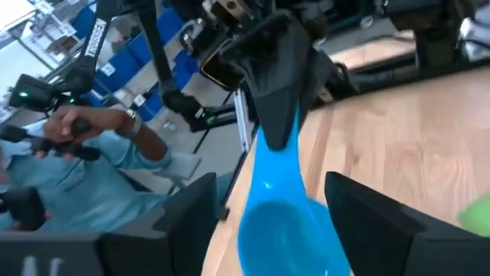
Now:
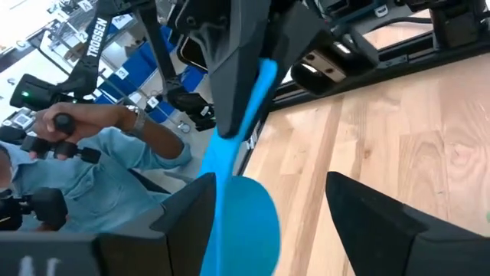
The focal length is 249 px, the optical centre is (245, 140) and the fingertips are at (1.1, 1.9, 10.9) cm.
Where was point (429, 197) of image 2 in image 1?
[409, 199]
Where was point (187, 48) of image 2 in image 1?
[209, 64]
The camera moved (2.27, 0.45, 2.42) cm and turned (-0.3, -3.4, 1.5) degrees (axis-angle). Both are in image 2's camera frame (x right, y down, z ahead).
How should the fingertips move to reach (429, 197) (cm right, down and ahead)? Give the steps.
Same point in image 1: (409, 199)
Lens distortion: small
Corrected for the turn = (409, 199) rotated by (0.3, 3.4, -1.5) degrees = (432, 195)
Disparity in x = 432 - 429 = 3 px, too small to triangulate
Depth ≈ 26.2 cm
Right of the camera ≈ 19.6 cm
Down from the camera ≈ 6.1 cm
From the fingertips = (right, down, depth) - fingertips = (19.6, 6.1, 26.2) - (1.1, 1.9, 10.9) = (18.5, 4.2, 15.3) cm
Would closing now pinch that exact spot? no
